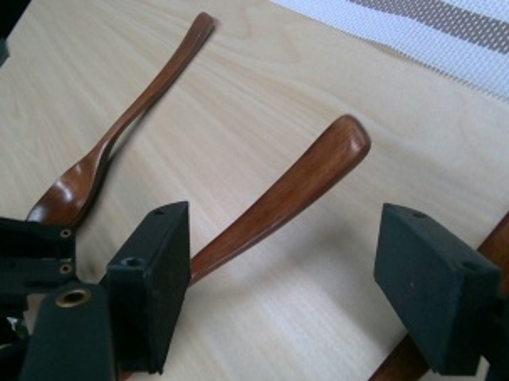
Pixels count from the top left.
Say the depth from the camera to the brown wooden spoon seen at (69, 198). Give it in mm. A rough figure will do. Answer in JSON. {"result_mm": 234}
